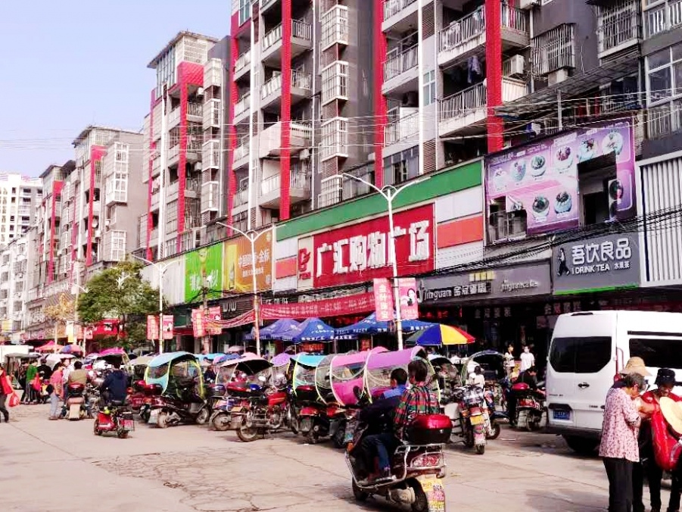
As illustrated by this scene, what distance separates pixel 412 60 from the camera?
32307 millimetres

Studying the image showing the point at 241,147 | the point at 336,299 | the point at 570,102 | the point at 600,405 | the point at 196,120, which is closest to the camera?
the point at 600,405

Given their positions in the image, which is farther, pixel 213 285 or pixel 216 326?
pixel 213 285

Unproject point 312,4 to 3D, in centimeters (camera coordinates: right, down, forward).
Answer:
(-148, -1340, 4139)

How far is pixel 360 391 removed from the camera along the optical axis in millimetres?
12232

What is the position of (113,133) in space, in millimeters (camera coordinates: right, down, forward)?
(-22087, -11907, 76547)

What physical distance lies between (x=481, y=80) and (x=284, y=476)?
21772mm

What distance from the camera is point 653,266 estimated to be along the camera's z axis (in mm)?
19587

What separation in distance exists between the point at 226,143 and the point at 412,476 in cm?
4303

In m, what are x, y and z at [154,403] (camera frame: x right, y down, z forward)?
(-4.70, 3.72, 19.80)

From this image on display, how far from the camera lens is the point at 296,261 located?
38290 mm

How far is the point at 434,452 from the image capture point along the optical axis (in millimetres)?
8323

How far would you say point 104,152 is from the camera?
7392 centimetres

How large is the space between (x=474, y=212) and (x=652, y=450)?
19.0m

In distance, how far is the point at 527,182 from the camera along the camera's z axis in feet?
79.9

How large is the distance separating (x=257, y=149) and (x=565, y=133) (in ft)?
78.4

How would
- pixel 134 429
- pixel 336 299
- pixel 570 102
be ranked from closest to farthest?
1. pixel 134 429
2. pixel 570 102
3. pixel 336 299

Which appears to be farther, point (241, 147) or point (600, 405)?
point (241, 147)

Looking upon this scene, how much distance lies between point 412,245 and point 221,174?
23.4m

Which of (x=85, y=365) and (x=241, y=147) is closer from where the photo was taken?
(x=85, y=365)

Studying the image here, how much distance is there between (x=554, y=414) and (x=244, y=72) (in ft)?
121

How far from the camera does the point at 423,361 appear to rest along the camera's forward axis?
9799 millimetres

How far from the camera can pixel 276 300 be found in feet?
129
